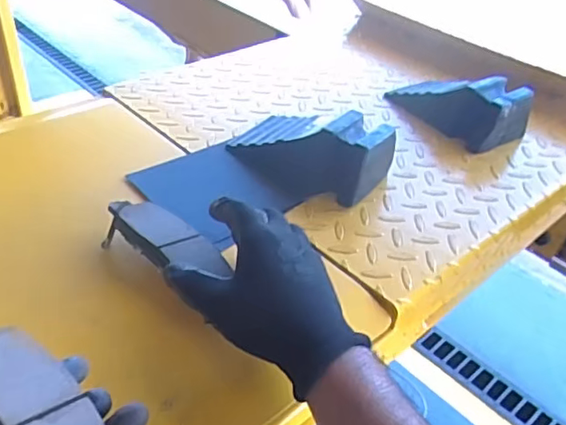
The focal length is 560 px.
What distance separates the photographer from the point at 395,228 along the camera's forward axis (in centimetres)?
56.2

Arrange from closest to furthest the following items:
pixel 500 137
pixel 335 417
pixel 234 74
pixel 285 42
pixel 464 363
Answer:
pixel 335 417 → pixel 500 137 → pixel 234 74 → pixel 285 42 → pixel 464 363

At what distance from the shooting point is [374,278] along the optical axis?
501 mm

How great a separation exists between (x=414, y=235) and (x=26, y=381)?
371 mm

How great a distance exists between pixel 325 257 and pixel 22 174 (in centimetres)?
32.8

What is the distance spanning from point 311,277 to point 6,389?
19.8 cm

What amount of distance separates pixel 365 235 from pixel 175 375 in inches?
9.16

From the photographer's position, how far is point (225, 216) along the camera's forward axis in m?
0.437

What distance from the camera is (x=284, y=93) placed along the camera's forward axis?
2.583ft

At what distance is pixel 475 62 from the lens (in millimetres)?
934

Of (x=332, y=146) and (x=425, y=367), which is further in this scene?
(x=425, y=367)

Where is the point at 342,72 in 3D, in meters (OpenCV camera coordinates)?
(0.091, -0.215, 0.863)

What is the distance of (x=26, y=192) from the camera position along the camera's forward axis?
577 mm

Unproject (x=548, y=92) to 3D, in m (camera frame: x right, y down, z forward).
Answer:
(0.421, -0.190, 0.893)

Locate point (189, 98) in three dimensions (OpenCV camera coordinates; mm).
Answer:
(-126, -153, 755)

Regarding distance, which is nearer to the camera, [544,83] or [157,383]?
[157,383]

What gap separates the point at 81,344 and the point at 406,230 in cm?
31.7

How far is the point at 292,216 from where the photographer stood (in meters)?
0.561

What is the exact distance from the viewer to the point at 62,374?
0.335m

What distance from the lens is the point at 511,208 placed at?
1.984 feet

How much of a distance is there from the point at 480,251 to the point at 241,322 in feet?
0.969

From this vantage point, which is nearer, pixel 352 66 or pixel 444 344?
pixel 352 66

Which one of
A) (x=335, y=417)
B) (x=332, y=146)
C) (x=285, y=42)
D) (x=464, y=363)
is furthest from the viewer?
(x=464, y=363)
